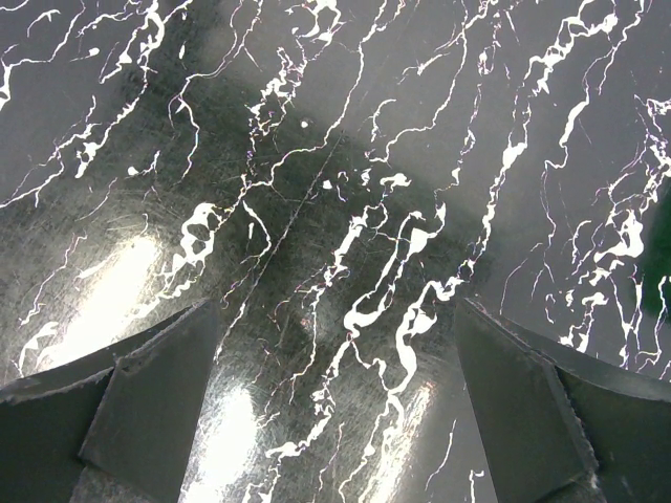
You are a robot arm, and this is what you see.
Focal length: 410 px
The spot at pixel x=526, y=114 sits 33.9 centimeters from the camera.
The Euclidean distance from the spot at pixel x=526, y=114 to the spot at pixel x=382, y=406 measures 26.2 centimeters.
From where the picture was taken, the spot at pixel x=267, y=319 is about 28.8 centimeters away.
